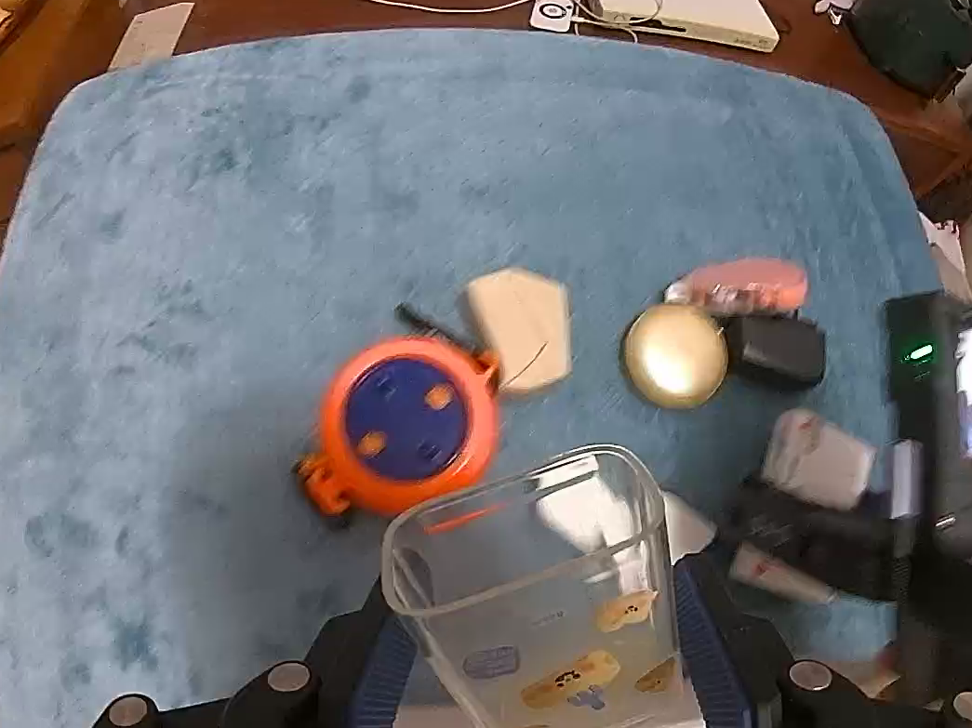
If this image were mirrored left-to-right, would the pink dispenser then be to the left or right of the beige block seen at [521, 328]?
left

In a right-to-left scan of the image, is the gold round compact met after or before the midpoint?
before

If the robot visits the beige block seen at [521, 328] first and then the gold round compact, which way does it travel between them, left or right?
right

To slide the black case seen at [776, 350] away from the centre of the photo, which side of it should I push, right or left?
left

